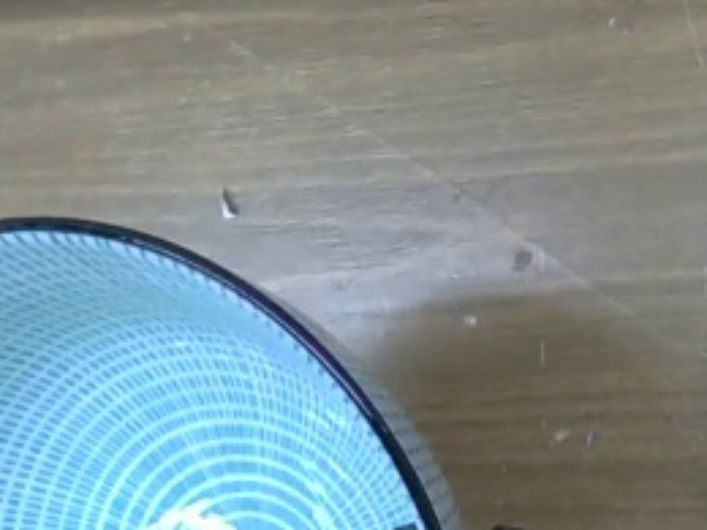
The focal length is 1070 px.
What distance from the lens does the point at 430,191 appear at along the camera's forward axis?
248 millimetres

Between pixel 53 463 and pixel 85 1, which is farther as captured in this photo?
pixel 85 1

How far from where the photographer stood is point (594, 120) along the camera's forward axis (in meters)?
0.237

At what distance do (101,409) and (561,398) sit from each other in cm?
10.3

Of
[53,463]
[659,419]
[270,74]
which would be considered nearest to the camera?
[53,463]

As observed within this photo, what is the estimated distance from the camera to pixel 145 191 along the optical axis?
0.273 meters

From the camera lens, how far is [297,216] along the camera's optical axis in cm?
25.9

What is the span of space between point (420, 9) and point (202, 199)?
0.224 ft

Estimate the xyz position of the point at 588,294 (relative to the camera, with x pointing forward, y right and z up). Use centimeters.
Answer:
(23.4, 5.2, -0.6)

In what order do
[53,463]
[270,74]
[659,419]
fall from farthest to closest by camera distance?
[270,74] > [659,419] > [53,463]

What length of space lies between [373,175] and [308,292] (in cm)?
3.1

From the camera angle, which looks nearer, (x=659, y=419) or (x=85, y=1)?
(x=659, y=419)

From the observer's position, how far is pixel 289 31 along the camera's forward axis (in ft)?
0.863

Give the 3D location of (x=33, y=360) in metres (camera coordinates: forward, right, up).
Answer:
(0.172, -0.048, -0.015)

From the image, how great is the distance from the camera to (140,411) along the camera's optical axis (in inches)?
7.13

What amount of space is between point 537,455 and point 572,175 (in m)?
0.063

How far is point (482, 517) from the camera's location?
239 millimetres

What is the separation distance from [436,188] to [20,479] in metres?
0.113

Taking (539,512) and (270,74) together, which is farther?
(270,74)

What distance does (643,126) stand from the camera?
23.3 cm

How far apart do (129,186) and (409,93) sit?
7.3cm

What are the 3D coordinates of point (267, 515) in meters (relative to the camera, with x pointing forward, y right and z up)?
(0.180, -0.014, -0.042)

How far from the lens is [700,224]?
22.7cm
